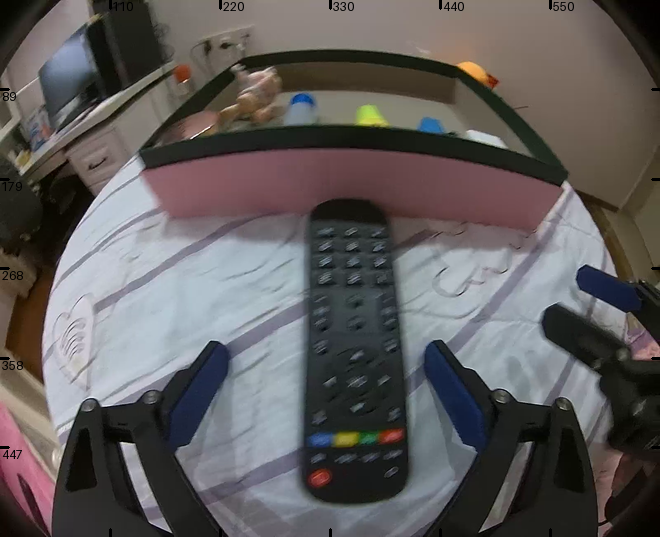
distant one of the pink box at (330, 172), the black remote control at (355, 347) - the pink box
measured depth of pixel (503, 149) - 10.2 cm
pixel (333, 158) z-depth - 12.1 cm
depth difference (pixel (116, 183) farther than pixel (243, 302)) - 6.7 cm
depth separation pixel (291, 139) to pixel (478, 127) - 8.6 cm
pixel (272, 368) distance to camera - 10.6 cm
